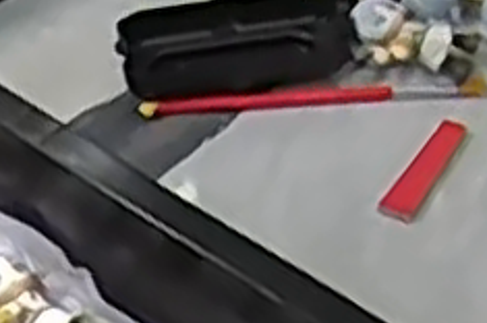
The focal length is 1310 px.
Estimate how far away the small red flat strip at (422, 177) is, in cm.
58.8
